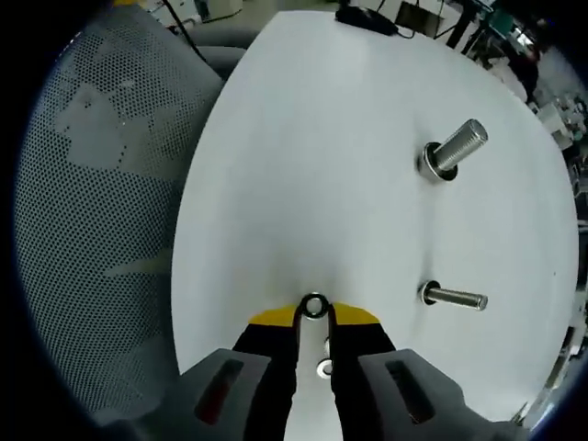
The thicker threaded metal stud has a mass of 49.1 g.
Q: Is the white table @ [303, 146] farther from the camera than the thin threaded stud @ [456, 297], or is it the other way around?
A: For the white table @ [303, 146] versus the thin threaded stud @ [456, 297], the deeper object is the white table.
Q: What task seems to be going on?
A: Picking up small metal rings, perhaps for assembly
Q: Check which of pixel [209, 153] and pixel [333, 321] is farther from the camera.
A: For pixel [209, 153] versus pixel [333, 321], the deeper object is pixel [209, 153].
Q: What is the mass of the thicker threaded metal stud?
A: 49.1 g
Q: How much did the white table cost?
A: The photo doesn't show what the table cost, so I can't tell.
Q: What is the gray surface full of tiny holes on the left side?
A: Mesh, probably part of a chair
